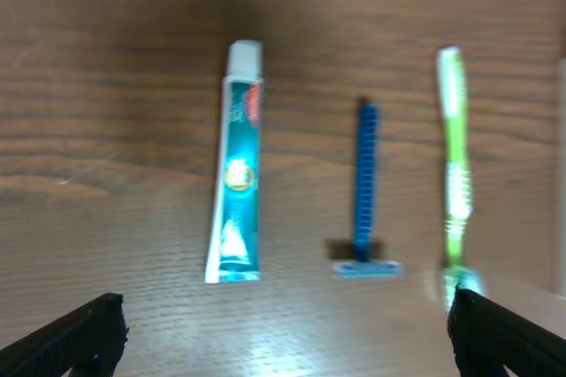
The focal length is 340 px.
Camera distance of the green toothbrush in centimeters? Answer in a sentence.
The green toothbrush sits about 23.8 cm away.
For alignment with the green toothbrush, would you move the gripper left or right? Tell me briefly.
Should be right.
